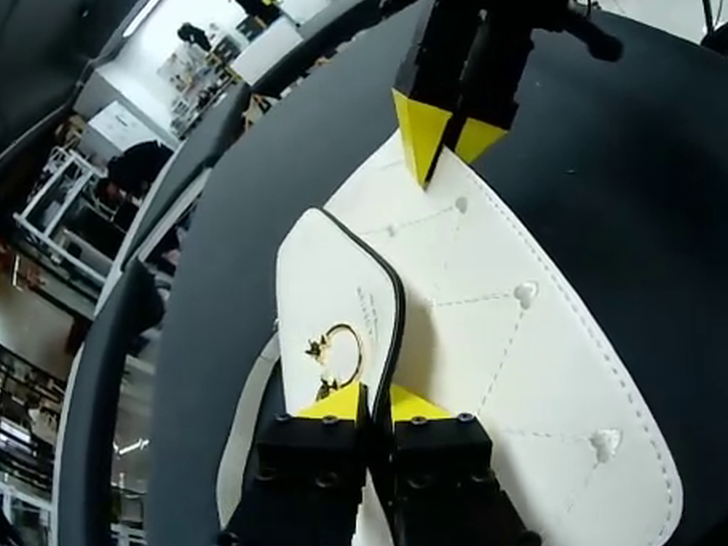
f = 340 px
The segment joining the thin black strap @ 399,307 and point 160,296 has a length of 119.7 cm.
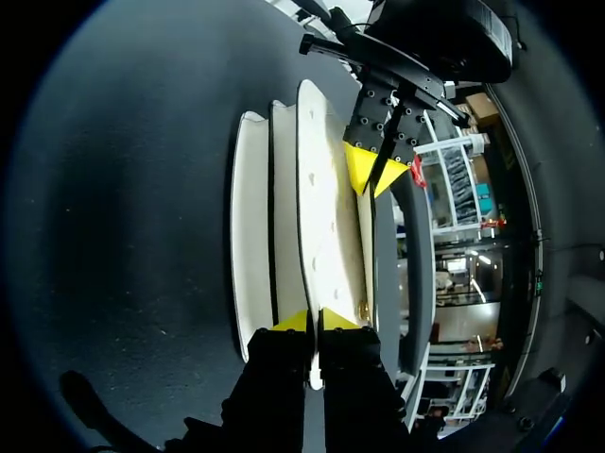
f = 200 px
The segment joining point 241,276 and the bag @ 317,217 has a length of 6.5 cm.
